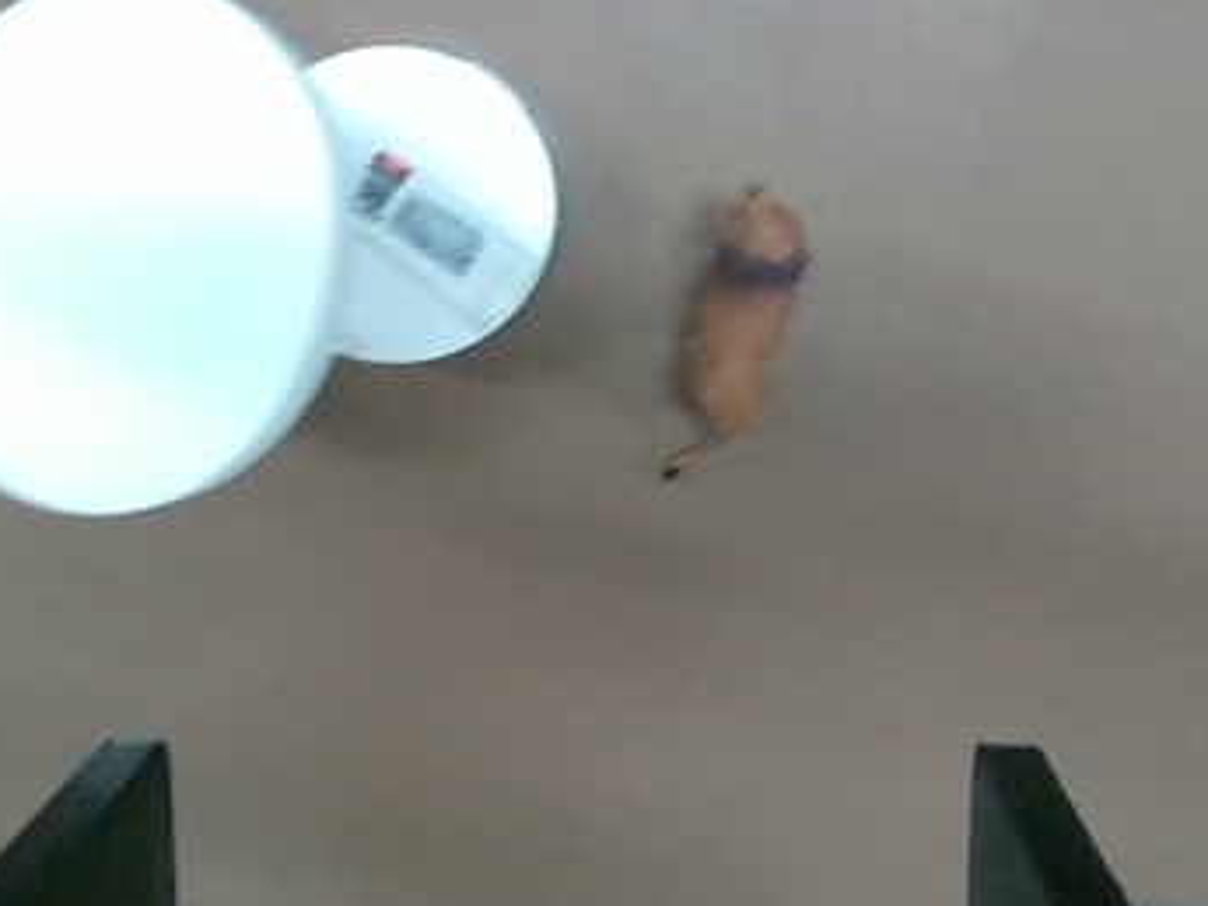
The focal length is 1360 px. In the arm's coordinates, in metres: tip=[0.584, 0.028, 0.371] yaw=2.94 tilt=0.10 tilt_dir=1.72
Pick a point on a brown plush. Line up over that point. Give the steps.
Brown plush: at (747, 299)
Going straight down, the gripper lands at: (602, 247)
Gap right in the image ≈ 0.051 m
Gap up in the image ≈ -0.010 m
Image right, in the arm's axes = (cos(yaw), sin(yaw)) = (cos(2.94), sin(2.94)) = (-0.980, 0.200)
Image up, in the arm's axes = (-sin(yaw), cos(yaw)) = (-0.200, -0.980)
Move = gap right × image right + gap up × image up = 0.051 × (-0.980, 0.200) + (-0.010) × (-0.200, -0.980) = (-0.048, 0.020) m
New position = tip + move = (0.584, 0.028) + (-0.048, 0.020) = (0.536, 0.048) m
Length of the move = √((-0.048)² + 0.020²) = 0.052 m
Already lined up (within 0.02 m)? 0.052 ≥ 0.02, so no
